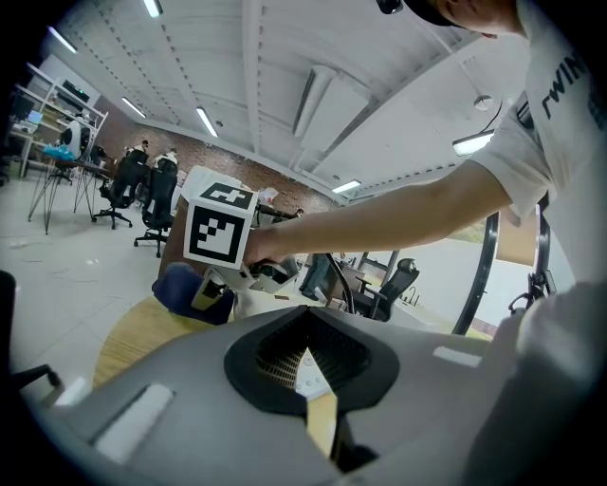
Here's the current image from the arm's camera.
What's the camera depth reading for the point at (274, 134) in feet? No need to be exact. 9 feet
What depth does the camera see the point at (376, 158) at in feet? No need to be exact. 8 feet
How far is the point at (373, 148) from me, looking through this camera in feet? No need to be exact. 7 feet
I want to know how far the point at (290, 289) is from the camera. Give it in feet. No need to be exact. 7 feet
